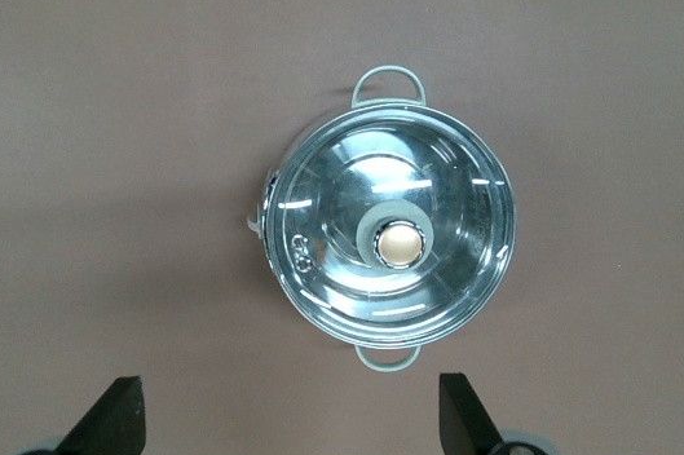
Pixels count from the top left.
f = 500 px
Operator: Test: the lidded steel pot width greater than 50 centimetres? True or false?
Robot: False.
